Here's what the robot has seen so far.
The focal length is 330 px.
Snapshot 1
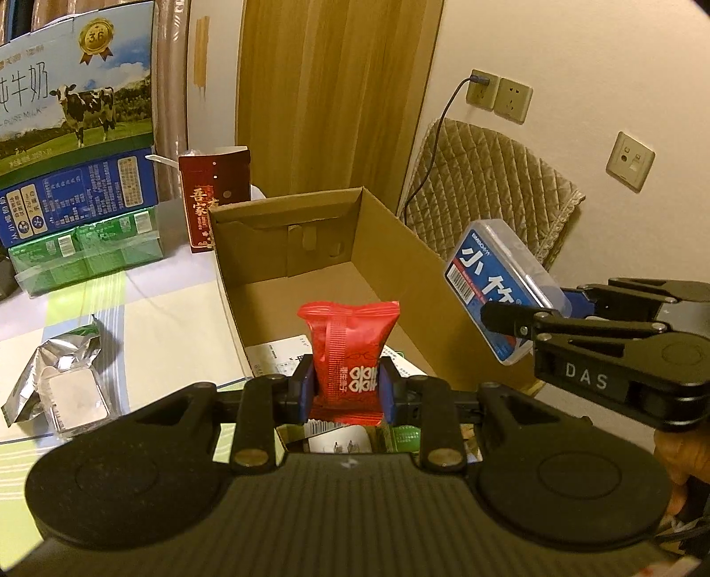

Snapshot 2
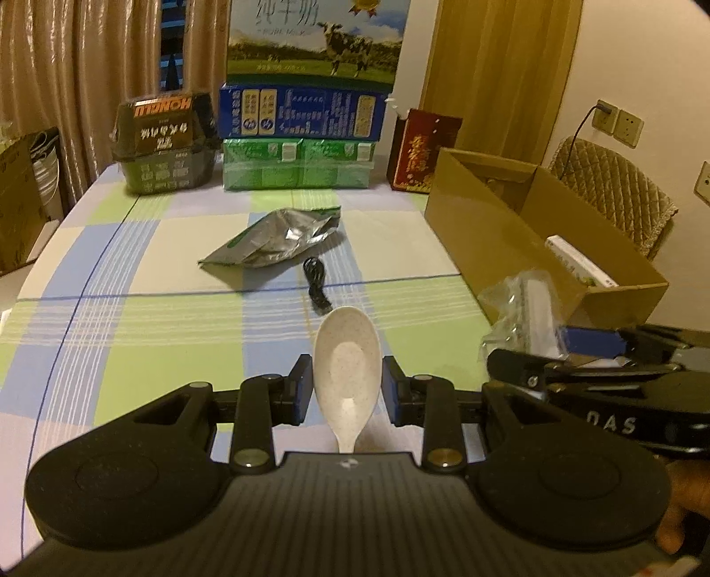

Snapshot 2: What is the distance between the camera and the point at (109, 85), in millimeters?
around 970 millimetres
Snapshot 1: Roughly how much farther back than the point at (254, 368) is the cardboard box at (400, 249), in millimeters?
around 78 millimetres
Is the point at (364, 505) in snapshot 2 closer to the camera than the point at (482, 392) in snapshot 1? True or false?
true
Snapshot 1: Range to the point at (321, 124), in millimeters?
around 679 millimetres
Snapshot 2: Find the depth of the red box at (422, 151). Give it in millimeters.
around 545 millimetres
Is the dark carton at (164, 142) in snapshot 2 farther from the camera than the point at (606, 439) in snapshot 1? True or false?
true
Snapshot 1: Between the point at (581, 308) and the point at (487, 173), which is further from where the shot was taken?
the point at (487, 173)
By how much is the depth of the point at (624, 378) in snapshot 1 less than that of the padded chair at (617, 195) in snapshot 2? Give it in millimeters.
533 millimetres
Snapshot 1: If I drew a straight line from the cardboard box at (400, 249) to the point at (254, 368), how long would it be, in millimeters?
around 213 millimetres
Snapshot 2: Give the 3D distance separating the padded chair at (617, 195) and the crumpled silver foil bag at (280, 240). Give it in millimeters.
around 816 millimetres
